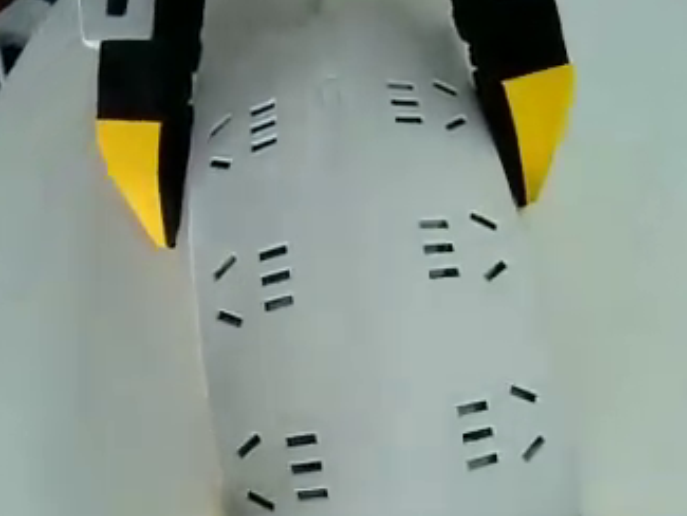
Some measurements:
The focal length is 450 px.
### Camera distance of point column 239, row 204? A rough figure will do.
12 centimeters

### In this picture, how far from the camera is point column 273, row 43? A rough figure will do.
14 centimeters

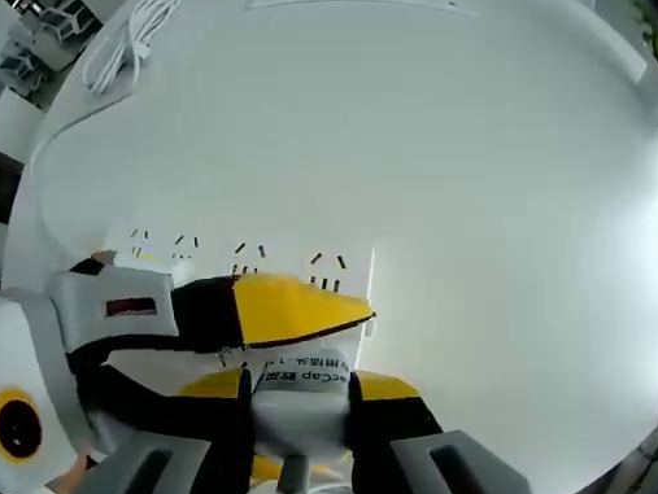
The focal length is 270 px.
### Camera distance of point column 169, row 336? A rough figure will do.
8 centimeters

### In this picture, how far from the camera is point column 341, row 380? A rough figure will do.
9 centimeters

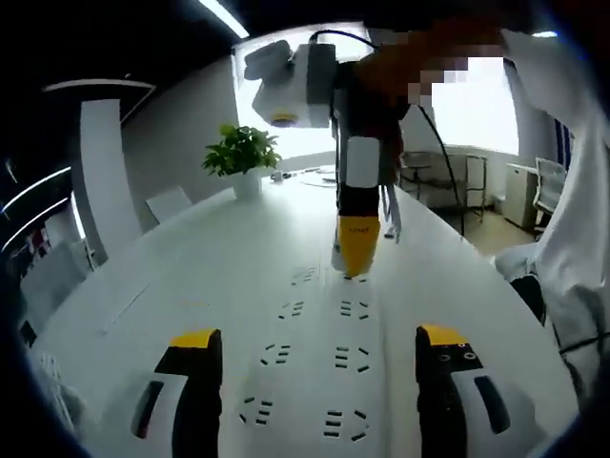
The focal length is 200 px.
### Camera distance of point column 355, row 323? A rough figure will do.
15 centimeters

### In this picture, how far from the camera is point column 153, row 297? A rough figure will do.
25 centimeters

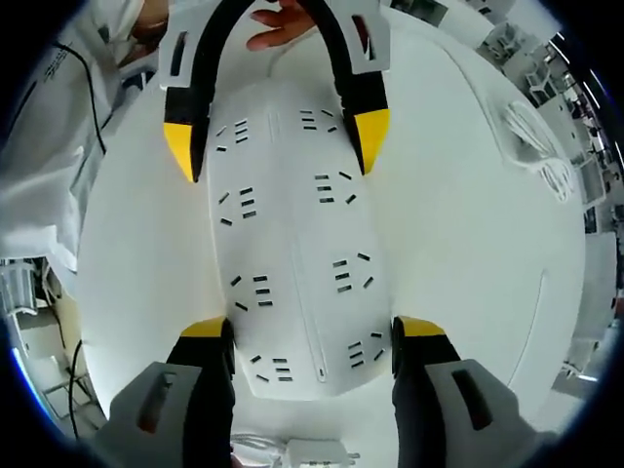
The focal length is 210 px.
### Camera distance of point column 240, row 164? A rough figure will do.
11 centimeters

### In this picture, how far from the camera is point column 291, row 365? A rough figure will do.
9 centimeters

